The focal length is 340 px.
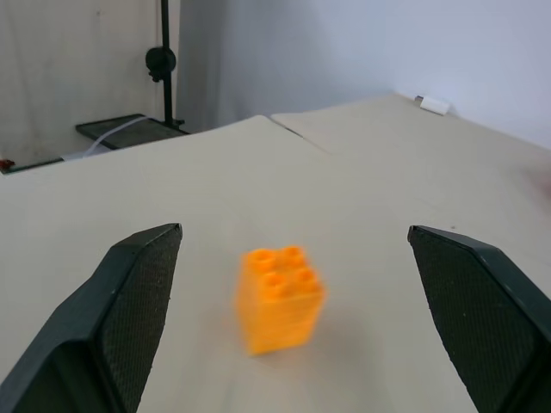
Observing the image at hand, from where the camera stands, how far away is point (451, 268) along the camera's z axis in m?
0.080

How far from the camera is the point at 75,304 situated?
61 mm

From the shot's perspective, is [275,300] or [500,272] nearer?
[500,272]

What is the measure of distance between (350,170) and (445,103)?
42.3 centimetres

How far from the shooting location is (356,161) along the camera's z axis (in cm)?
35.1

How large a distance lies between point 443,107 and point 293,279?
60.6 cm

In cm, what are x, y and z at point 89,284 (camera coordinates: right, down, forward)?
(-3.6, 1.5, 6.5)

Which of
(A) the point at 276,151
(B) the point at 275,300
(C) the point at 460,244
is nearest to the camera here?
(C) the point at 460,244

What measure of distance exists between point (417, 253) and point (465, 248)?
2.0cm

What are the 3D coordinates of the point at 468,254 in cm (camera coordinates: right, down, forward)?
(4.3, 1.0, 7.4)

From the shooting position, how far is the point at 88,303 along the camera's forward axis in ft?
0.199

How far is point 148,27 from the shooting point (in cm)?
95.9

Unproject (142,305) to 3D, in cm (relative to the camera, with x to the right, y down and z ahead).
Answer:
(-2.8, 2.1, 7.1)

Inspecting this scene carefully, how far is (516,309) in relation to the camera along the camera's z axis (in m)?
0.061

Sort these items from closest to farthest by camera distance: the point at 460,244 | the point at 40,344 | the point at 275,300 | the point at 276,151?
the point at 40,344
the point at 460,244
the point at 275,300
the point at 276,151

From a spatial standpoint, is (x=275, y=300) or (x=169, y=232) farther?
(x=275, y=300)

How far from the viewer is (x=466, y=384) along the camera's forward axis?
7.2cm

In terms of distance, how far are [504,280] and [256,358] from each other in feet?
0.363

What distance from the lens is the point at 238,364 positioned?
0.144 m

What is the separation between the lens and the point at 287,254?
0.522 feet

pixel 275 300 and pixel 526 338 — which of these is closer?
pixel 526 338

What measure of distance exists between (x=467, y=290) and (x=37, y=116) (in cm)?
104.2

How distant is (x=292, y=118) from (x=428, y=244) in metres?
0.349
